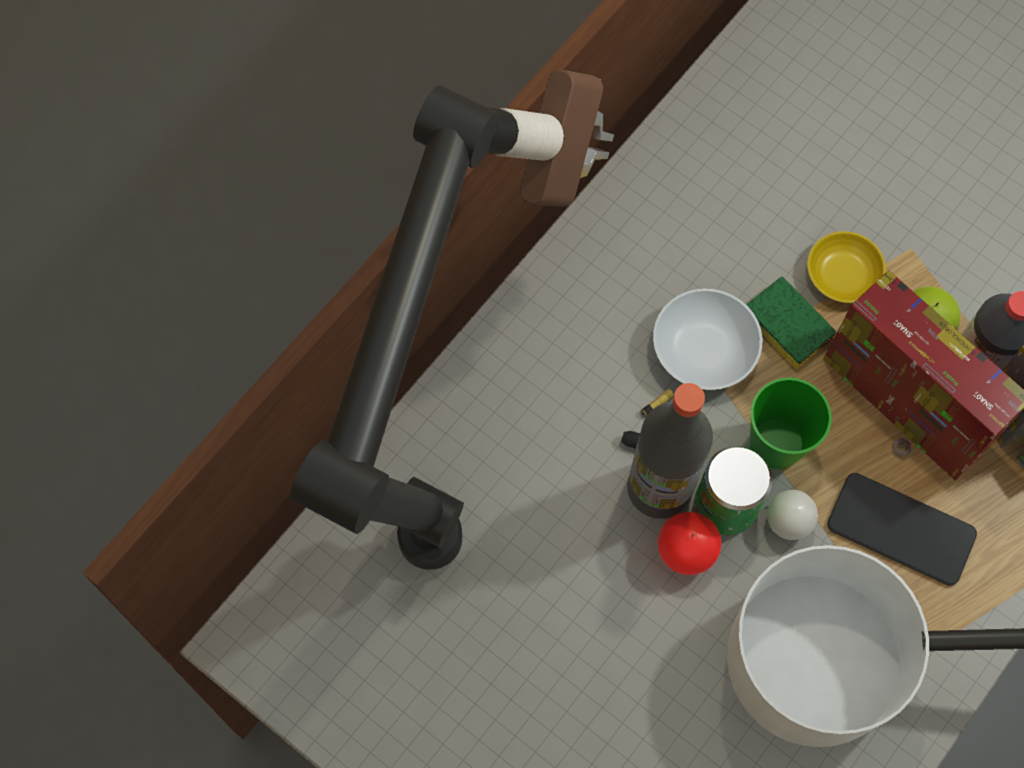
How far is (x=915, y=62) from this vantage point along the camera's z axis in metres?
2.09

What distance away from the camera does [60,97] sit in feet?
9.73

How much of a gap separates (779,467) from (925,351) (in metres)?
0.22

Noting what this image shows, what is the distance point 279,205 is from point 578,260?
104.7 centimetres

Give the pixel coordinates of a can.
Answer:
(733, 489)

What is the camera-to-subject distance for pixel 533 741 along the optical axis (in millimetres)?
1779

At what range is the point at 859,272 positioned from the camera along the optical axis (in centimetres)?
197.9

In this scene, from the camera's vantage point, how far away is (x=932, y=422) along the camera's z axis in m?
1.83

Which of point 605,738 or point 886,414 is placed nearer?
point 605,738

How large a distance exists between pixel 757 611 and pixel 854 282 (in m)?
0.43

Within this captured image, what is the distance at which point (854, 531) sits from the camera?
6.097 feet

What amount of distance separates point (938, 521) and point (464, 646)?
0.56 m

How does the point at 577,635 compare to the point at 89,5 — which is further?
the point at 89,5

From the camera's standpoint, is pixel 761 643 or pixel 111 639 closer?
pixel 761 643

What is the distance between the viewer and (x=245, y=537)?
1.92m

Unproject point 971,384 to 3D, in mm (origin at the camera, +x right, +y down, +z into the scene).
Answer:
(498, 1, 1759)

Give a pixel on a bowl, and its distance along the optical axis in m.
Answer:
[845, 265], 1.982 m

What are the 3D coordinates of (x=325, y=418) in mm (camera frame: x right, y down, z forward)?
(-217, 40, 1889)

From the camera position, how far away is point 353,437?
132.6 centimetres
